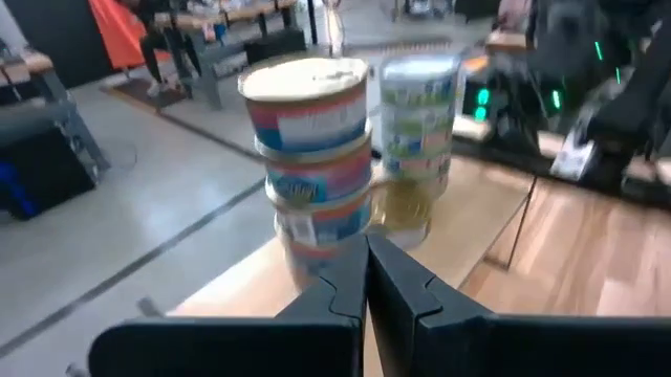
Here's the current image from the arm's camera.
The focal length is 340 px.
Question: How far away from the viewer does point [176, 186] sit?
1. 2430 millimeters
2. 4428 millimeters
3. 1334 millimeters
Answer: 1.

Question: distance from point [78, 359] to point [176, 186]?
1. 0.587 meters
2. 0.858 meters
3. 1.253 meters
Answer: 3.

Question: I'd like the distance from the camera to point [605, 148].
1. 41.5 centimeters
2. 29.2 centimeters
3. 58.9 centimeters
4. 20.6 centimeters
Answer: 3.

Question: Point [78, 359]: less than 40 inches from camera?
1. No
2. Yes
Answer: 1.

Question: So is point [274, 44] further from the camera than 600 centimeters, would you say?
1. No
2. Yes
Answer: 1.

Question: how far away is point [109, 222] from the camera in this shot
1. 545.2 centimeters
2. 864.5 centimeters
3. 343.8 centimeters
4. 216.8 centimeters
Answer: 4.

